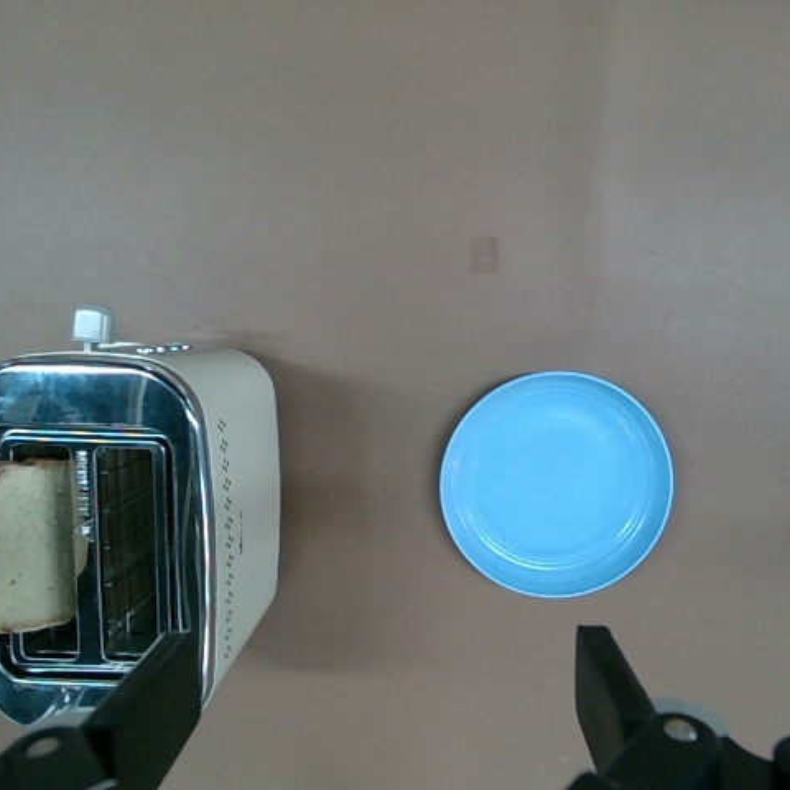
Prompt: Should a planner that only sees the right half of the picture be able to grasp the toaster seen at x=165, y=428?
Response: No

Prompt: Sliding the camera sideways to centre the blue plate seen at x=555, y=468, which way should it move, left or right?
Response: Right

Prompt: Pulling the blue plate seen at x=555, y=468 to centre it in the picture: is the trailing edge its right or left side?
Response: Right

